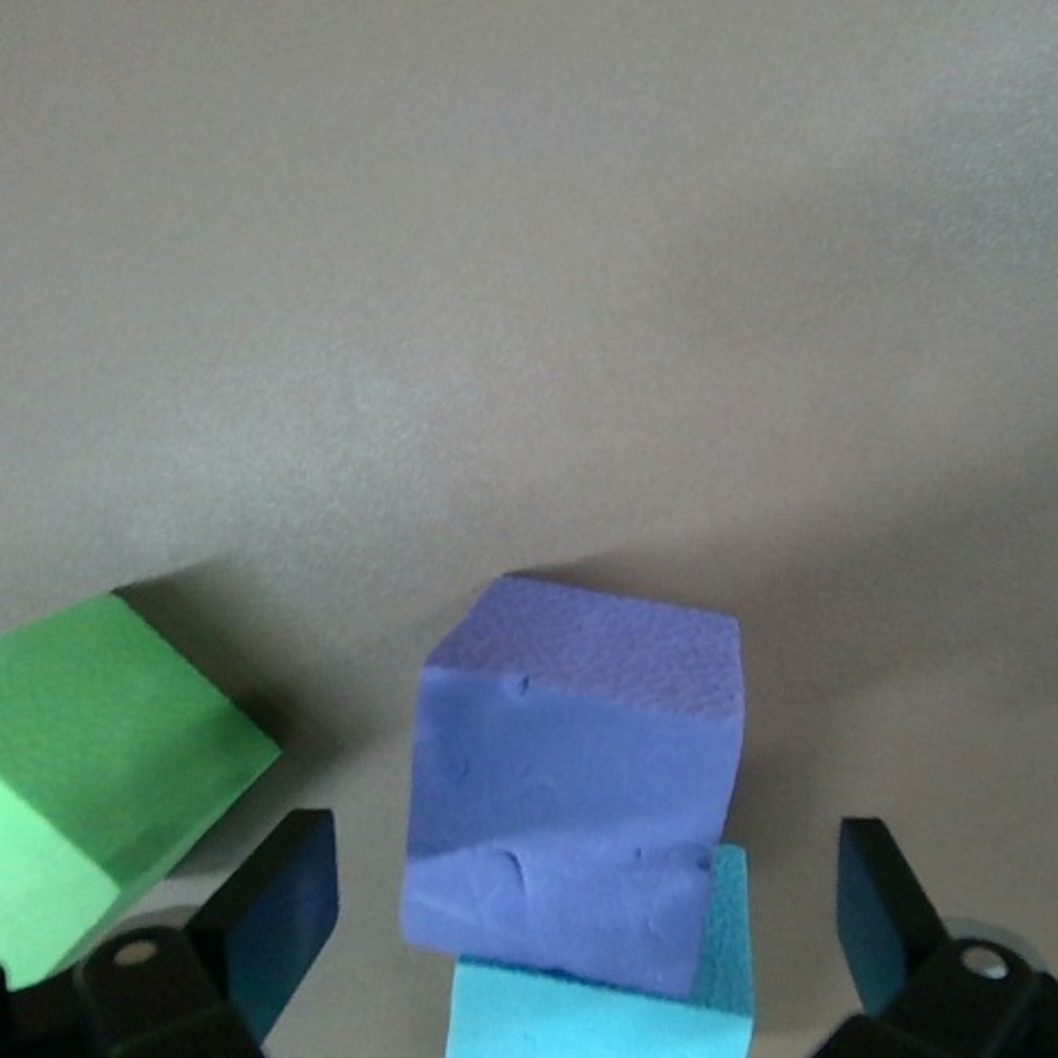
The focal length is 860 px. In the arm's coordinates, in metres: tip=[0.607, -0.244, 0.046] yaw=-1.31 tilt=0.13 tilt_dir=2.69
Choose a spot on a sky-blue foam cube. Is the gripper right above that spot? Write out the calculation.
Sky-blue foam cube: pixel (605, 1003)
Where the gripper would land: (588, 861)
Error right in the picture: about 0.003 m
Error up in the picture: about -0.028 m
Picture right, in the arm's axes = (cos(yaw), sin(yaw)) = (cos(-1.31), sin(-1.31)) = (0.258, -0.966)
Picture up, in the arm's axes = (-sin(yaw), cos(yaw)) = (0.966, 0.258)
Move = error right * picture right + error up * picture up = 0.003 * (0.258, -0.966) + (-0.028) * (0.966, 0.258) = (-0.026, -0.010) m
Target = tip + move = (0.607, -0.244) + (-0.026, -0.010) = (0.581, -0.254) m
Length of the move = sqrt((-0.026)^2 + (-0.010)^2) = 0.028 m
Lined up (within 0.02 m)? 0.028 >= 0.02, so no
